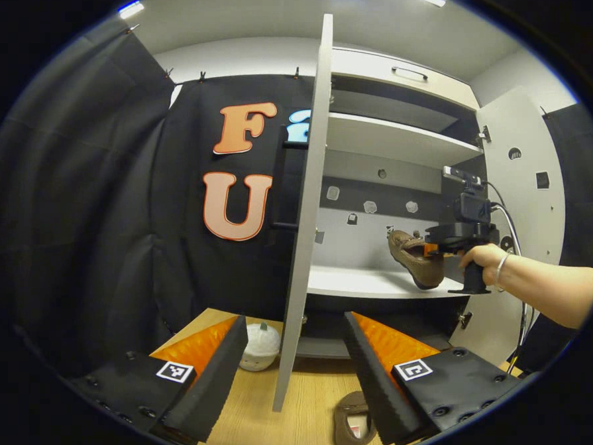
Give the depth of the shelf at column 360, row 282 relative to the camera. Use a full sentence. The distance from the camera to the shelf at column 360, row 282 is 0.502 metres.
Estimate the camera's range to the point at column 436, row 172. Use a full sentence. In camera coordinates, the point at column 436, row 172 has a depth of 0.719 metres.
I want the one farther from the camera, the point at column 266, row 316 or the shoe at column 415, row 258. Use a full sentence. Between the shoe at column 415, row 258 and the point at column 266, row 316, the one that lies farther from the camera is the point at column 266, row 316.
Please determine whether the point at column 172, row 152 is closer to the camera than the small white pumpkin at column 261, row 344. no
